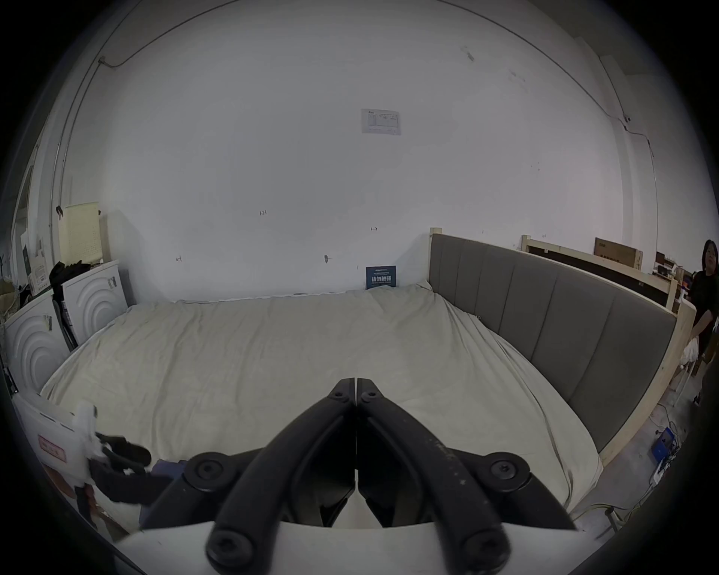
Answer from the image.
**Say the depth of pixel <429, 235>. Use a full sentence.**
As far as I can tell, pixel <429, 235> is 118.0 cm from the camera.

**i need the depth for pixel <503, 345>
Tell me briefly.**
Along the camera's viewing axis, pixel <503, 345> is 51.5 cm out.

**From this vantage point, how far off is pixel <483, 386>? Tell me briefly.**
Pixel <483, 386> lies at roughly 42.2 cm from the camera.

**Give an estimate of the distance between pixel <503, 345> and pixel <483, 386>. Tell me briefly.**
Between pixel <503, 345> and pixel <483, 386>, the distance is 16.9 cm.

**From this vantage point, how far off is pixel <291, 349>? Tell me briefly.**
The depth at pixel <291, 349> is 62.4 cm.

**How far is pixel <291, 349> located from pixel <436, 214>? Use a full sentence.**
The direct distance between pixel <291, 349> and pixel <436, 214> works out to 105.4 cm.

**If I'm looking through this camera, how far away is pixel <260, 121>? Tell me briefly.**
In camera coordinates, pixel <260, 121> has a depth of 85.3 cm.

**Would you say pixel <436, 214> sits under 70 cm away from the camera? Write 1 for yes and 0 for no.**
0

